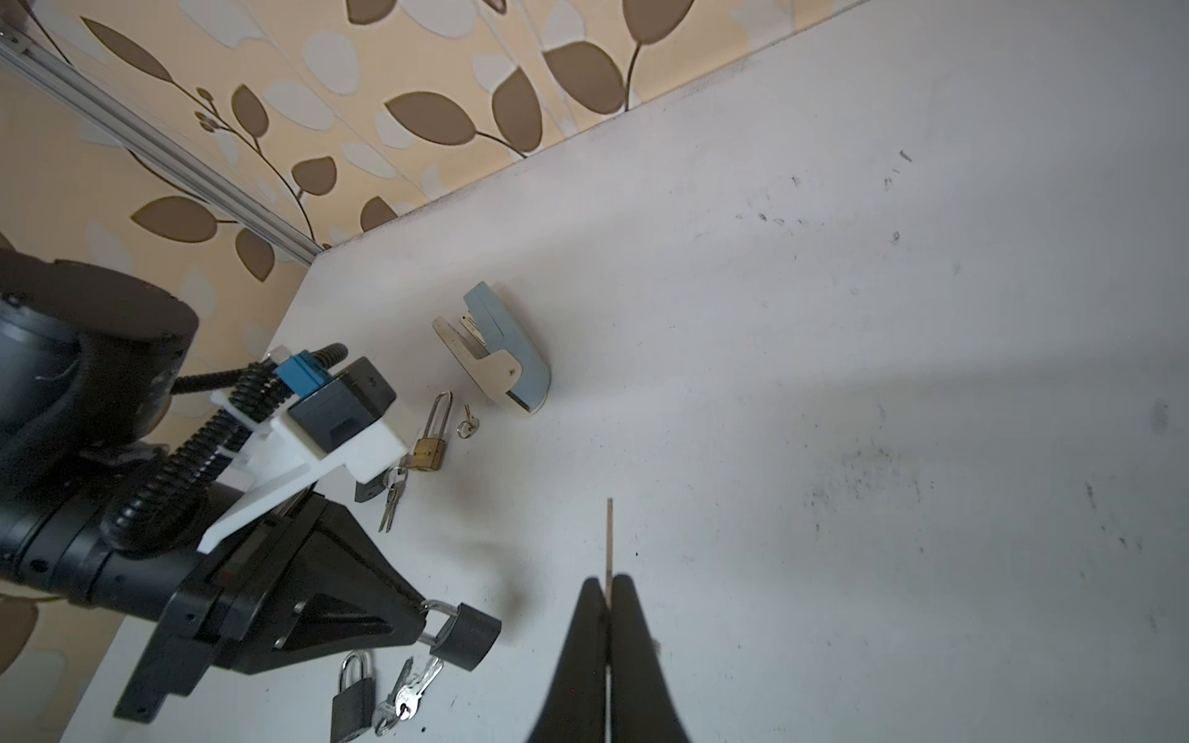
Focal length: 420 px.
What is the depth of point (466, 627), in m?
0.239
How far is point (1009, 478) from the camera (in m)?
0.193
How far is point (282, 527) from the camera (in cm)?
19.9
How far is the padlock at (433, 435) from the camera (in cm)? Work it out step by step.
Actual size ≈ 7.8 cm
Opposite edges: (423, 470), (447, 391)
Size in pixels = √((447 - 423)² + (470 - 391)²) = 83 px
Distance from the camera = focal length × actual size / size in pixels = 420 × 7.8 / 83 = 39.5 cm
